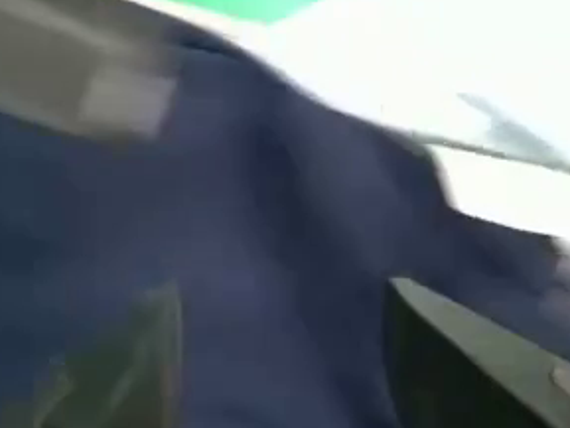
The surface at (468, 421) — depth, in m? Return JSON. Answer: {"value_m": 0.08}
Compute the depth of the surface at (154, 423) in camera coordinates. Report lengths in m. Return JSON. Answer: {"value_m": 0.08}
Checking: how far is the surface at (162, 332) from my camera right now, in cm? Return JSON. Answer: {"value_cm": 9}
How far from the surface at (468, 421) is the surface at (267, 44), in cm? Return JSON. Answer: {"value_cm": 25}
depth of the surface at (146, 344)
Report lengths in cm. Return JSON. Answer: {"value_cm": 8}
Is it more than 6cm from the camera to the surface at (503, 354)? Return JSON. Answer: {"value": true}
